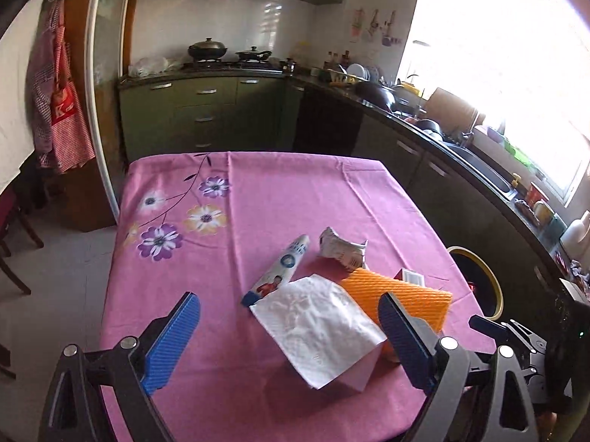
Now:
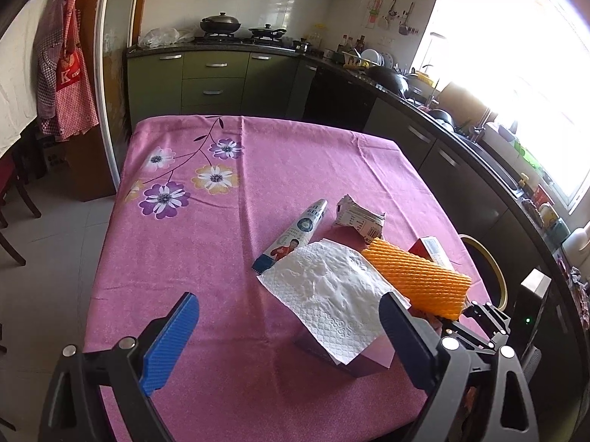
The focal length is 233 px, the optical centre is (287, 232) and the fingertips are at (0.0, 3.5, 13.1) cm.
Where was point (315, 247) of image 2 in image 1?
[303, 282]
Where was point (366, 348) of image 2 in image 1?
[340, 375]
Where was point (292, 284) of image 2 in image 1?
[279, 316]
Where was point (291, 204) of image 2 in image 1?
[276, 241]
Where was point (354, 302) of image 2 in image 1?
[331, 334]
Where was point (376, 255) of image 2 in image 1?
[355, 287]
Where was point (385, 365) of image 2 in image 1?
[359, 389]
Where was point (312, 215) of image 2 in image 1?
[294, 251]
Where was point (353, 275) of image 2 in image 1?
[333, 310]
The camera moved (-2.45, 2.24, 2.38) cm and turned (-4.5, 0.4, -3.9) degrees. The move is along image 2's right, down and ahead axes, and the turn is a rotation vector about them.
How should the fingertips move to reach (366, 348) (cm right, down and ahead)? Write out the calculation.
Same point in image 1: (340, 375)
Lens distortion: too large to triangulate
Estimated depth: about 16.0 cm
Right of the camera: about 6.2 cm
Down from the camera: about 9.2 cm
Offset = (right, down, depth) - fingertips = (6.2, 9.2, 16.0) - (0.0, 3.5, 13.1) = (6.2, 5.7, 2.9) cm
Between the fingers? no
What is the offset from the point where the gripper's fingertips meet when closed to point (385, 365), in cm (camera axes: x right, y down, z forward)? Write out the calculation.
Same point in image 1: (359, 389)
Lens distortion: too large to triangulate
Estimated depth: about 15.3 cm
Right of the camera: about 7.8 cm
Down from the camera: about 10.7 cm
Offset = (right, down, depth) - fingertips = (7.8, 10.7, 15.3) - (0.0, 3.5, 13.1) = (7.8, 7.2, 2.2) cm
Between the fingers? no
